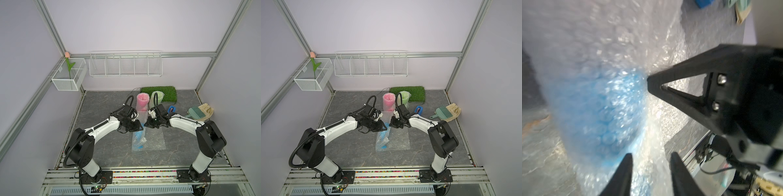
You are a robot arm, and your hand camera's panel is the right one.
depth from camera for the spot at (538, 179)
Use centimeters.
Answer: That's 12.5 cm.
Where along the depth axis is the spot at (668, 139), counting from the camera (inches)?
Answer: The depth is 10.6 in.
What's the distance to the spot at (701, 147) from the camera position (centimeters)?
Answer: The depth is 38.9 cm.
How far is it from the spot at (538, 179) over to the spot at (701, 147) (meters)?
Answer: It's about 0.410 m.
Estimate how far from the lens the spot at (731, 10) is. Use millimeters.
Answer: Estimated at 339 mm.
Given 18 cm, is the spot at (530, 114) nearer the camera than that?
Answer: yes
